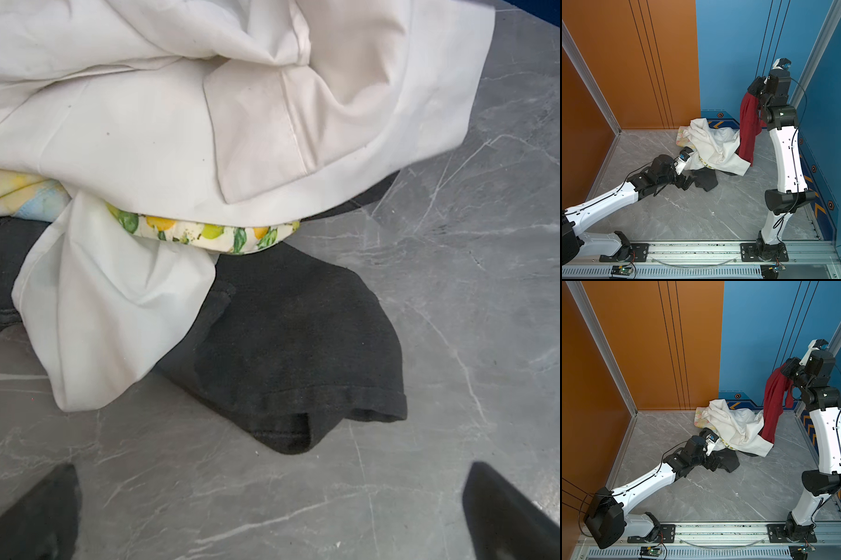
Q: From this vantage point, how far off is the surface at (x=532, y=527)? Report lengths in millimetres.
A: 75
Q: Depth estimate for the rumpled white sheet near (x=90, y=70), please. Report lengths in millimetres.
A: 245
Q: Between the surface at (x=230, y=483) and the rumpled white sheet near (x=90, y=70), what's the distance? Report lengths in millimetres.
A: 264
